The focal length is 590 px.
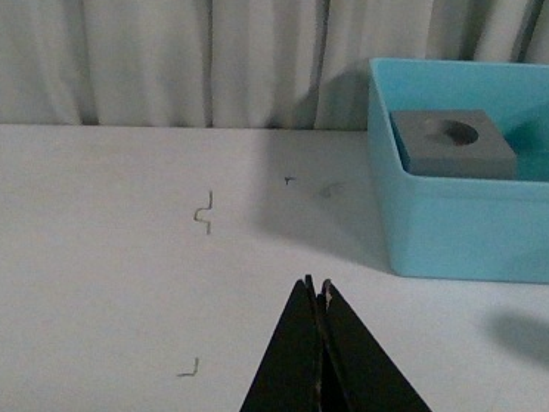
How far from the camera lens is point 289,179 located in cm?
60.8

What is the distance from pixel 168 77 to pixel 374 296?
0.337 metres

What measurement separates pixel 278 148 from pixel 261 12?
14.9 centimetres

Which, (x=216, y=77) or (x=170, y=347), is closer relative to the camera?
(x=170, y=347)

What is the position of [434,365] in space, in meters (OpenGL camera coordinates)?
(0.111, -0.111, -0.425)

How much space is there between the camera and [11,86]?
644 millimetres

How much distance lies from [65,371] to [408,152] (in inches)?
12.33

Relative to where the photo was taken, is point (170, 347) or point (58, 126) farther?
point (58, 126)

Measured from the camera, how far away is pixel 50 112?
674 millimetres

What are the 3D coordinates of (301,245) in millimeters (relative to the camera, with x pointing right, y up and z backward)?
(23, -34, -525)

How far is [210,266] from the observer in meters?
0.500

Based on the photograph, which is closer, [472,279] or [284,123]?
[472,279]

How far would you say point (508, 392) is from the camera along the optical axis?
40.9 cm

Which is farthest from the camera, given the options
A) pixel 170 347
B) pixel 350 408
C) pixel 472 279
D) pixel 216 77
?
pixel 216 77

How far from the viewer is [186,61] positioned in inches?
25.01

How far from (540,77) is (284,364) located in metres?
0.629

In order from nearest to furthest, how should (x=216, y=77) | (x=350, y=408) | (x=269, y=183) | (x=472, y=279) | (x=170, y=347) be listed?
(x=350, y=408), (x=170, y=347), (x=472, y=279), (x=269, y=183), (x=216, y=77)

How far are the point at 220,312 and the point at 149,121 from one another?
12.08 inches

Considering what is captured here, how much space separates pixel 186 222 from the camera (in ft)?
1.794

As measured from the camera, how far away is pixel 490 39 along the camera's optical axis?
2.033ft

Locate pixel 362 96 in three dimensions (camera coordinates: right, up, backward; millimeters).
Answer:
(99, 124, -663)

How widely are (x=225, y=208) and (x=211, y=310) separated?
131 mm

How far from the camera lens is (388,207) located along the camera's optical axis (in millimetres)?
503
